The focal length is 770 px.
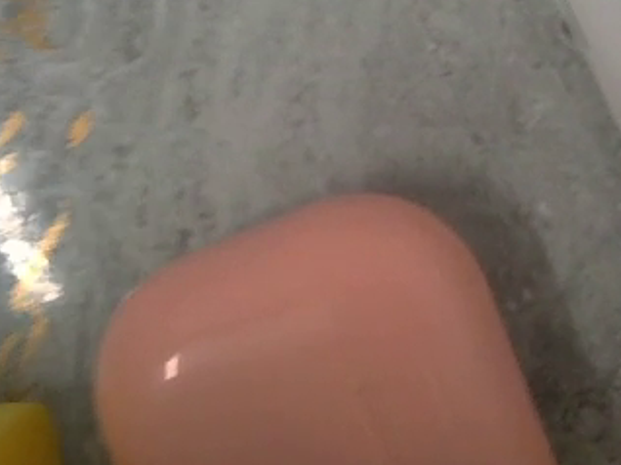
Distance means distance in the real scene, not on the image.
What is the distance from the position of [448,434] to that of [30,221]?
0.191 feet

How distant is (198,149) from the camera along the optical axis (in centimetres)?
9.6

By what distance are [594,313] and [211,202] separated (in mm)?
50

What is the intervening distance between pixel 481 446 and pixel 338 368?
0.053 ft

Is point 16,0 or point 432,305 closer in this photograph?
point 432,305

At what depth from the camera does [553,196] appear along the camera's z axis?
0.09m

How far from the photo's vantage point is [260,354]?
0.254 ft

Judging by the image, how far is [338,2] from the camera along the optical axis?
9.2cm

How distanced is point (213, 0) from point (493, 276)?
4.9cm

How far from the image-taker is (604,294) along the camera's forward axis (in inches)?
3.66

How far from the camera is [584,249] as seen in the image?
9.3cm

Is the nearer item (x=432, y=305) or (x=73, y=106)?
(x=432, y=305)

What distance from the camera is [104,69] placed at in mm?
96

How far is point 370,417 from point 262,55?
0.04 m

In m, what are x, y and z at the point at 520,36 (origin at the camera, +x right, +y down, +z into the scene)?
(0.026, -0.024, 0.090)

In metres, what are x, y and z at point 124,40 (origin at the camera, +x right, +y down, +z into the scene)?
(-0.023, -0.024, 0.096)

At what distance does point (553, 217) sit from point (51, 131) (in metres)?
0.06

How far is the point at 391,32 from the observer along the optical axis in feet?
0.30

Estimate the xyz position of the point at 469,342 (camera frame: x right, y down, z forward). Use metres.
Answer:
(0.016, 0.011, 0.077)

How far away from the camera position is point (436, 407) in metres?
0.08
